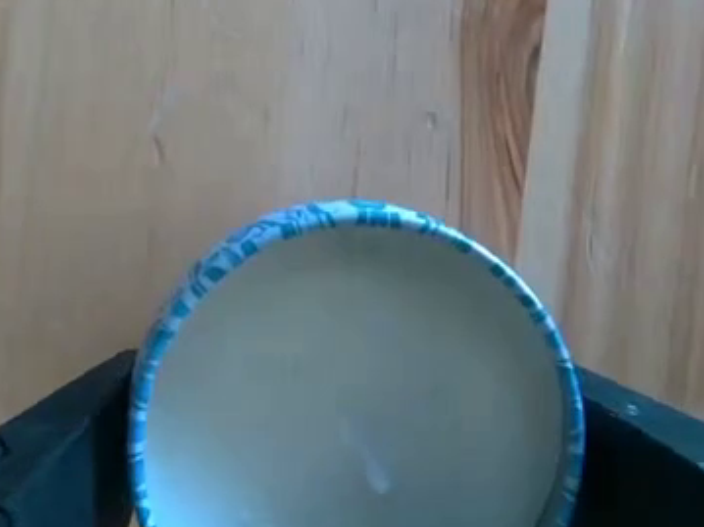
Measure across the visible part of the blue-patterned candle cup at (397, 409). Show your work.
Actual span ≈ 5.7 cm
Edges: (132, 409), (581, 409)
Span in pixels = 581 − 132 = 449 px
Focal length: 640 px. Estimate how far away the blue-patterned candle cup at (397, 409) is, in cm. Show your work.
Depth = focal length × actual span ÷ span in pixels = 640 × 5.7 ÷ 449 = 8.1 cm
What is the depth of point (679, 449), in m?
0.070
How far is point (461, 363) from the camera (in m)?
0.082
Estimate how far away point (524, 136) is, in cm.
11.1
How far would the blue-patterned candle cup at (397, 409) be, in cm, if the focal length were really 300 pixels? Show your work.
Depth = focal length × actual span ÷ span in pixels = 300 × 5.7 ÷ 449 = 3.8 cm
